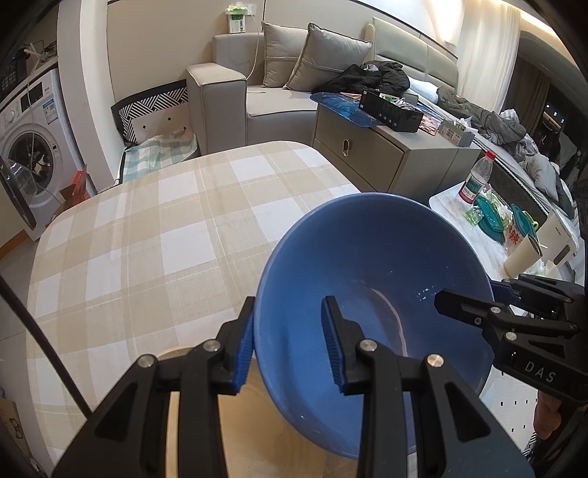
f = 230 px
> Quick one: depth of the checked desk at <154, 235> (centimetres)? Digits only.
30.1
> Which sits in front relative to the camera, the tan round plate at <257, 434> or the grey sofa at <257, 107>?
tan round plate
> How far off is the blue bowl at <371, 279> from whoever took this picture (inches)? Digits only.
6.9
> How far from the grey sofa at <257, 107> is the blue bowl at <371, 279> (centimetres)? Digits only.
99.6
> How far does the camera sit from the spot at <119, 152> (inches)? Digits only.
39.8
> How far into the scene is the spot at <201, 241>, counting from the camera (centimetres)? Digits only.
30.3
